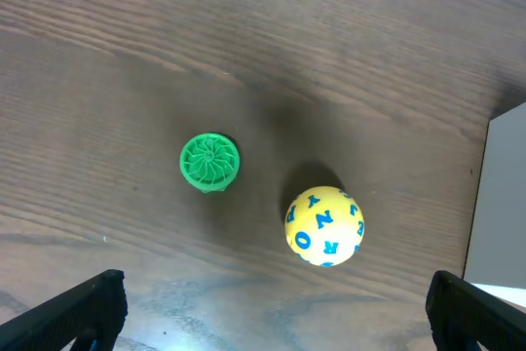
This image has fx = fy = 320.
Prompt: Measured horizontally, which is nearer the left border of the photo: the yellow ball or the green ridged disc?
Response: the green ridged disc

Prompt: Spin the picture half a turn in its own plane. Which side of the green ridged disc is the yellow ball on then, right or left?
Response: left

Prompt: To drag a selection box from the center of the yellow ball to the center of the green ridged disc in top-origin pixel coordinates, would the y displacement be negative or positive?
Response: negative

